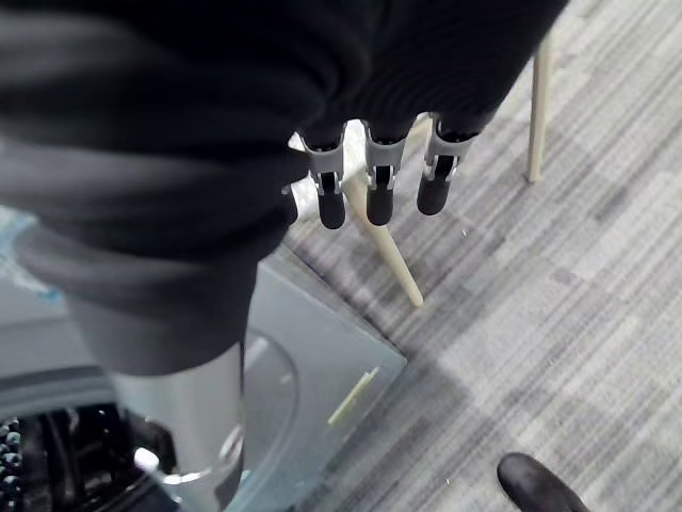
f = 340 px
Would you say the point at [249, 130] is behind the point at [561, 204], depth-wise, from the camera's view? Write 1 for yes and 0 for no.
Answer:
0
How far is the point at [113, 243] to the point at [249, 130] (centimeters)?
Answer:
~2.8 cm
Need depth of the point at [379, 303] from the camera. [centimeters]
Answer:
~71.0 cm
I want the one farther from the camera, the point at [408, 333] or the point at [113, 243].
Answer:
the point at [408, 333]
If I'm looking through this camera, how far away is the point at [358, 89] (centimeters)?
Answer:
~7.0 cm
